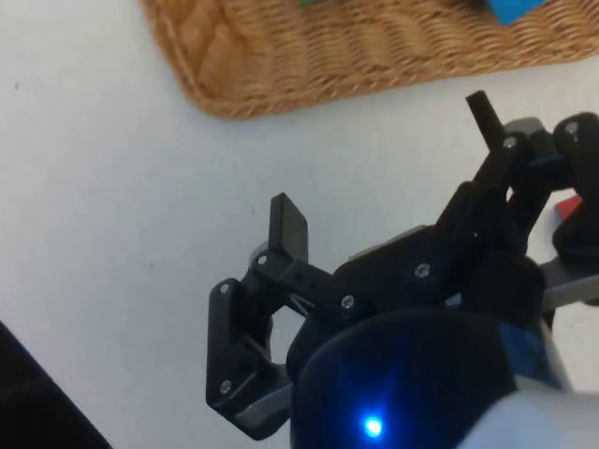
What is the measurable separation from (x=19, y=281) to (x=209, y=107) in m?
0.293

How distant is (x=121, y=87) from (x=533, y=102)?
30.4 centimetres

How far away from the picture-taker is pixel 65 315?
0.560m

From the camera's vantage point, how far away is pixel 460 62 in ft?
1.151

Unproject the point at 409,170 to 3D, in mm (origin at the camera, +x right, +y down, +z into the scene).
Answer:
(86, -51, 455)

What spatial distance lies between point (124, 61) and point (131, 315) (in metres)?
0.251

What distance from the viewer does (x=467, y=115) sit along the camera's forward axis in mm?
428

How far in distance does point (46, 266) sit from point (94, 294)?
50 mm

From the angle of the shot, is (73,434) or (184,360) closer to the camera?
(184,360)

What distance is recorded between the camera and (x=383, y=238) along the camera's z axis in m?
0.493

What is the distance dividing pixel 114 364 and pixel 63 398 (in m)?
0.088

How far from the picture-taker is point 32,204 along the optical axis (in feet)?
1.604

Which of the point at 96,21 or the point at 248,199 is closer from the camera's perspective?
the point at 96,21

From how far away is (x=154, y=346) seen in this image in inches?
22.78

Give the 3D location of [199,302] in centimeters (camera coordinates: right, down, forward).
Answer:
(-9.7, 6.5, 54.4)

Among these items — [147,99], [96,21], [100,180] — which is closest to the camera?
[96,21]

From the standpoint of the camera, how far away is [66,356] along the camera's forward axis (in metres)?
0.592

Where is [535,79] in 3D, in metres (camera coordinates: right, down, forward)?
(0.168, -0.112, 0.411)

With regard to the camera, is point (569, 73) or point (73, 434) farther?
point (73, 434)

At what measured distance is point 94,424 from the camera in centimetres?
65.2

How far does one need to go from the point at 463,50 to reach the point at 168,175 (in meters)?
0.246

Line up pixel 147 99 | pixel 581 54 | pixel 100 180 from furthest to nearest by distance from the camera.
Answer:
pixel 100 180
pixel 147 99
pixel 581 54

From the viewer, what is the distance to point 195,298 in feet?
1.775
